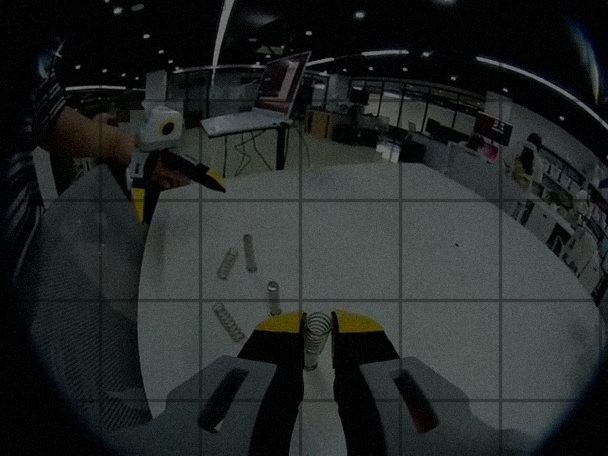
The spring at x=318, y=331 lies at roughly 11.4 centimetres from the camera.
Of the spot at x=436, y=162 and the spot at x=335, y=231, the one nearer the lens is the spot at x=335, y=231.
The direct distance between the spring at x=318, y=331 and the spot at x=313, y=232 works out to 26.0 centimetres.
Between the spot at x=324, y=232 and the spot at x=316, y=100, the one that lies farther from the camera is the spot at x=316, y=100.
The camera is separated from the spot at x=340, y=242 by 34.9 centimetres.
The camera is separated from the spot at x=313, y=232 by 36.9 centimetres.
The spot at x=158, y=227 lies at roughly 32.9 centimetres from the camera.
